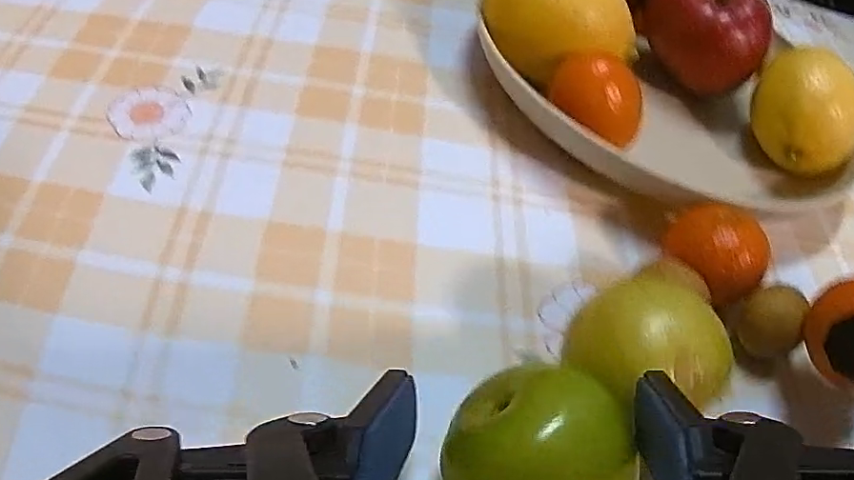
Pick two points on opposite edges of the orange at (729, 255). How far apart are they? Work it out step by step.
Physical size ≈ 3.6 cm
Edges: (685, 210), (757, 285)
Size in the image = √((757 − 685)² + (285 − 210)²) = 104 px
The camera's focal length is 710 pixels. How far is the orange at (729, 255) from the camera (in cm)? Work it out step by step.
Distance = focal length × physical size ÷ size in the image = 710 × 3.6 ÷ 104 = 24.6 cm
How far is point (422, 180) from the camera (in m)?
0.250
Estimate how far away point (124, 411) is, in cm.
15.9
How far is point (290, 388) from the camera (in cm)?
17.9
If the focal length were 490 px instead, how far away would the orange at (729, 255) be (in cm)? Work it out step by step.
Distance = focal length × physical size ÷ size in the image = 490 × 3.6 ÷ 104 = 17.0 cm
